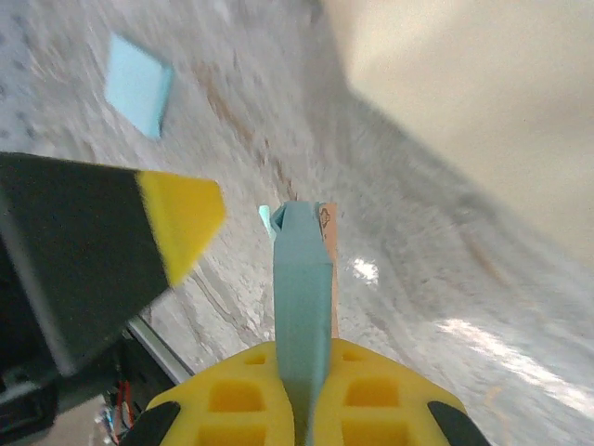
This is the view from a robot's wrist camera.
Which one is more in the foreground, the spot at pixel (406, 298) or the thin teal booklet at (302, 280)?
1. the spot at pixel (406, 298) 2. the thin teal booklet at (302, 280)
2.
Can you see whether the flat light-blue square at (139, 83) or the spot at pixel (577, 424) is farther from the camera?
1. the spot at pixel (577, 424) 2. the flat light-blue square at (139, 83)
2.
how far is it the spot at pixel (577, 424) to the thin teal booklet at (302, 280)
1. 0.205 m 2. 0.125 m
2.
